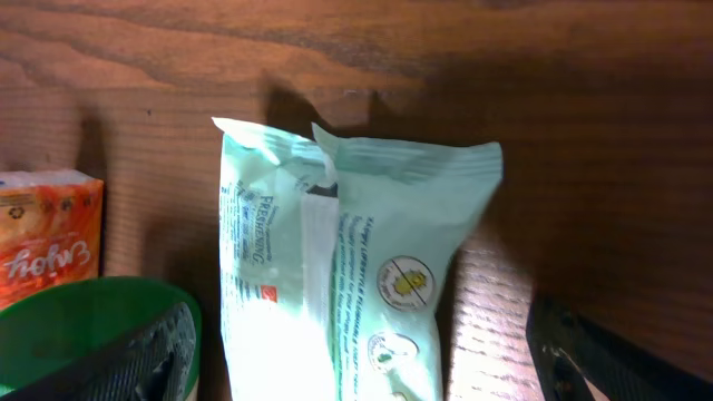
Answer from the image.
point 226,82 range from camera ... 13.2 cm.
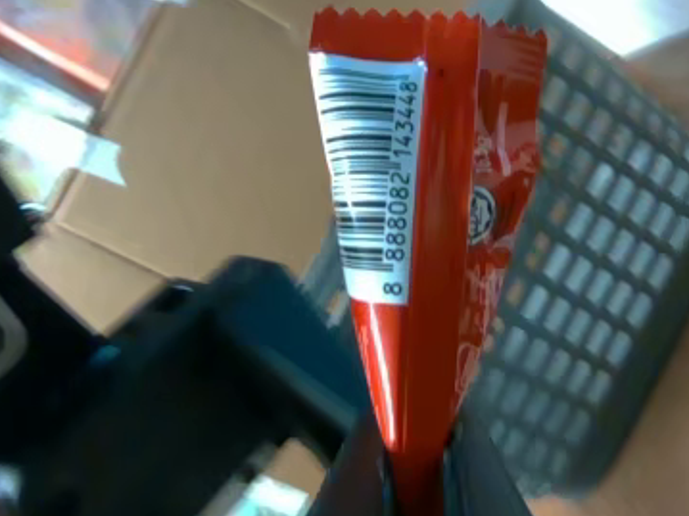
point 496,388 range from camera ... 48.2 cm.
